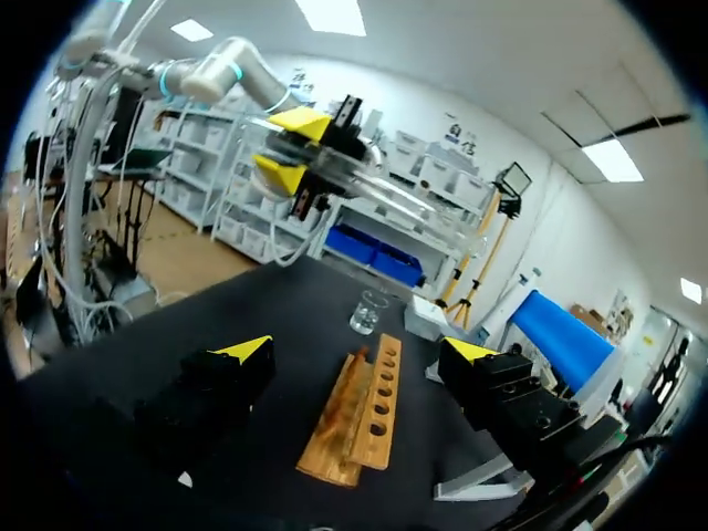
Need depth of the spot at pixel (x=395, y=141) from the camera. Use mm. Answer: 1846 mm
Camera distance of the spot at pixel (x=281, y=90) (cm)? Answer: 48.1 cm
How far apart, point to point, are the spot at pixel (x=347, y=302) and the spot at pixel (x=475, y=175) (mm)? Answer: 2211 mm
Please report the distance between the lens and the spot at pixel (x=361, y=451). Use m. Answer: 0.151 m
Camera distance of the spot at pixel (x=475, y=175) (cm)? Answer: 214.3 cm
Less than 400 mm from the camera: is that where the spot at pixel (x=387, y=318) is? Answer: no
